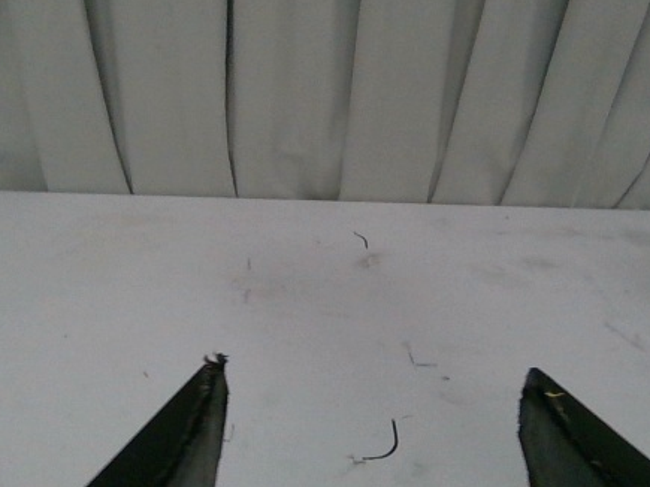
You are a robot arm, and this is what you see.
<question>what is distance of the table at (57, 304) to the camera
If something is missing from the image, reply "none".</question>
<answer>~52.1 cm</answer>
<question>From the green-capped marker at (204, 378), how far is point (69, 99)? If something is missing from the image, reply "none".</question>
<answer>none</answer>
